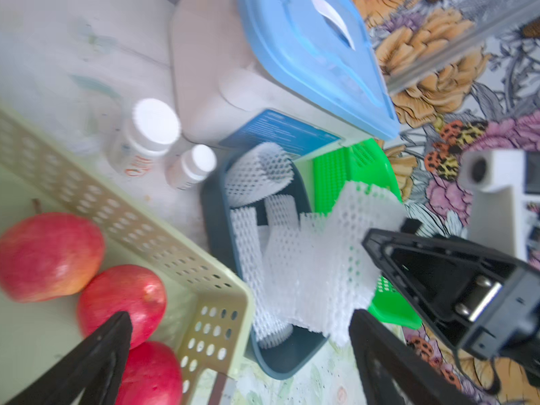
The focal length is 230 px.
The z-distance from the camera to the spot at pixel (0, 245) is 0.123 meters.
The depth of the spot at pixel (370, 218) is 0.240 meters.
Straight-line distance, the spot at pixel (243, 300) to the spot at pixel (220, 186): 0.109 meters.
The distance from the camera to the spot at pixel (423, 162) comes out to 0.720 meters.
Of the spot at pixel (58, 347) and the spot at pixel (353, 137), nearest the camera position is the spot at pixel (58, 347).
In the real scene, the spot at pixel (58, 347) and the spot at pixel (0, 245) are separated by 0.088 meters, point to point.
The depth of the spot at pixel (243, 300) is 0.210 meters.
